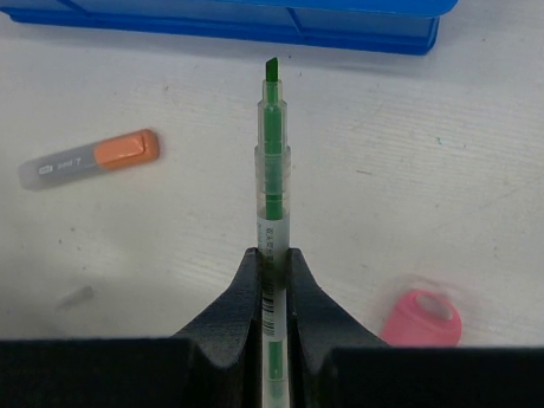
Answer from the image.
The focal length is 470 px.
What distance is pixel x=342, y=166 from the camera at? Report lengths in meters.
0.317 meters
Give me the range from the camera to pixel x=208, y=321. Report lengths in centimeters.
8.7 centimeters
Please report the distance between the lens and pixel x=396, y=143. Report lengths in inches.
12.1 inches
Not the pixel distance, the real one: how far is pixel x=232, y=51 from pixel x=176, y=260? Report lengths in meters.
0.159 meters
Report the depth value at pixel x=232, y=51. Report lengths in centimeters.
33.6 centimeters
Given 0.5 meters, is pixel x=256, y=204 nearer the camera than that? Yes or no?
Yes
